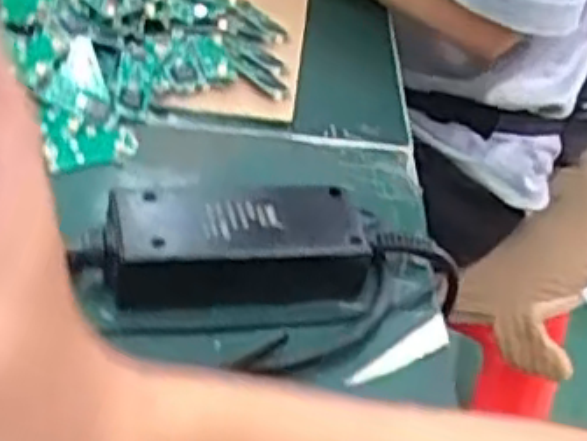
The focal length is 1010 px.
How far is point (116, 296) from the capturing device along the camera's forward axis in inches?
17.64

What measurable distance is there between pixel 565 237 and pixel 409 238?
461mm

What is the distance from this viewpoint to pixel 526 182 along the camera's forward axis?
857mm

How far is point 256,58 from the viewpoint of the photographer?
24.50 inches

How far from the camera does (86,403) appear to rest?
210mm

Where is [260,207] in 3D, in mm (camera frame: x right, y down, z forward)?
(-15, -6, 467)

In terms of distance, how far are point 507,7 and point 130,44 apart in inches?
9.35

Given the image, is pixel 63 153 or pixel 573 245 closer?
pixel 63 153

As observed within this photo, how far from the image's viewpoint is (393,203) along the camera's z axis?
1.776ft

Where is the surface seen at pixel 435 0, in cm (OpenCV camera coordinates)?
(9.3, -14.4, 67.5)

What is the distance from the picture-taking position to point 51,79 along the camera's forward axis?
0.548 m

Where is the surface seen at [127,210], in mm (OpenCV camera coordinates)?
(-76, -4, 456)

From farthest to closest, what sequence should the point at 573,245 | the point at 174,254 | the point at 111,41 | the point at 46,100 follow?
the point at 573,245, the point at 111,41, the point at 46,100, the point at 174,254

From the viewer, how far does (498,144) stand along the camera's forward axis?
2.719ft

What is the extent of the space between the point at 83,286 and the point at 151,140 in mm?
121

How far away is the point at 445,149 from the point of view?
2.668 feet

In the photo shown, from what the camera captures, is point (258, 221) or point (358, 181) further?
point (358, 181)

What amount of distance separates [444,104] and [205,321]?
1.337 feet

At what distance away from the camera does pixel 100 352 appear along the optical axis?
22.4 cm

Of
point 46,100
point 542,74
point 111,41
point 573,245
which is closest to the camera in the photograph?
point 46,100

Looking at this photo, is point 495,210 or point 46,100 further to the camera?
point 495,210

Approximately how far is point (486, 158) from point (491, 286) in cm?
12.1

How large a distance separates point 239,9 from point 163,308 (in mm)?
270
